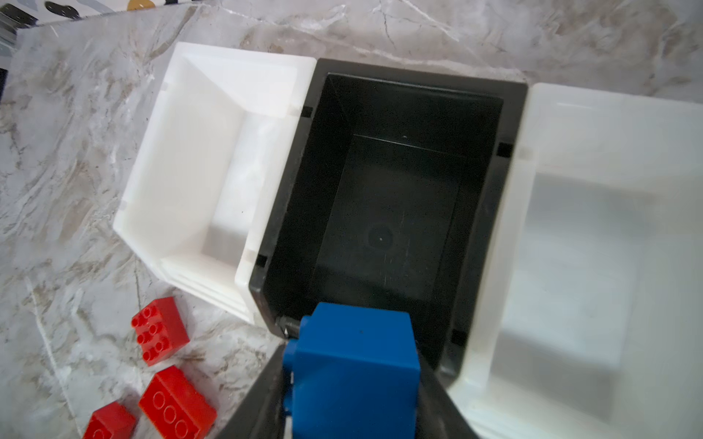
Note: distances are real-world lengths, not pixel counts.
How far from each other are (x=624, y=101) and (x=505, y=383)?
0.164 metres

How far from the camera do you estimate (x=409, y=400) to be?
7.2 centimetres

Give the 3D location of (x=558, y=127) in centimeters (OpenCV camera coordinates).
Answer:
(11.2, -4.5, 13.0)

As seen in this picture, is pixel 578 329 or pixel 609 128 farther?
pixel 578 329

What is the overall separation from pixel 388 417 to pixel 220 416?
0.751 feet

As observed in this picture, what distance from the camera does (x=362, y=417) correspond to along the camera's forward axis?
74 millimetres

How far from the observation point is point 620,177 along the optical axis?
0.151 meters

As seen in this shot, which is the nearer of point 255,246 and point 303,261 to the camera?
point 255,246

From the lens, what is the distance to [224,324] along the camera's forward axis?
0.773 feet

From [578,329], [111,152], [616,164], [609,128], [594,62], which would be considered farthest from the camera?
[111,152]

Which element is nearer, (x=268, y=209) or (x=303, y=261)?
(x=268, y=209)

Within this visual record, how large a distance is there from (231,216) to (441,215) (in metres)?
0.198

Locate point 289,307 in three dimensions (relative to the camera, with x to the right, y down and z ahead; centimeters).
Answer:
(-4.3, 6.3, 18.5)

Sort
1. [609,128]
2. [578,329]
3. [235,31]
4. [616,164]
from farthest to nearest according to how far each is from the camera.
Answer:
[235,31]
[578,329]
[616,164]
[609,128]

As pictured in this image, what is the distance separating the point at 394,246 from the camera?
203 mm

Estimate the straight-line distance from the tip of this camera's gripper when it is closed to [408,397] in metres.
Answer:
0.029

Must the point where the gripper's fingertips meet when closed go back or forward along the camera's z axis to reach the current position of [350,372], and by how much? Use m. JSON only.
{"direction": "back", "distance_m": 0.021}

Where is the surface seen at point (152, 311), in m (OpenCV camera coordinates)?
(-0.183, 0.083, 0.231)

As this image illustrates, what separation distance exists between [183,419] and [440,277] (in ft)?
0.795

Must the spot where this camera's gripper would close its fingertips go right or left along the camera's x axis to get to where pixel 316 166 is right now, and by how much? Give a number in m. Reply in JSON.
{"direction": "left", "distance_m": 0.020}

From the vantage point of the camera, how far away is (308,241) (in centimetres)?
18.8

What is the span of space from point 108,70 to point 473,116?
17.64 inches

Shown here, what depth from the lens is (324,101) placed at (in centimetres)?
15.6

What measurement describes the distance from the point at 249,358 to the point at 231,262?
0.085 meters

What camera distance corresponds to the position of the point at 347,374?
0.242 feet

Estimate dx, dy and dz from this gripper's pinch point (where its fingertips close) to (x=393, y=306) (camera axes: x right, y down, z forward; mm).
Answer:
(38, 16, 103)

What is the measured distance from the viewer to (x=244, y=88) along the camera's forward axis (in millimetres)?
209
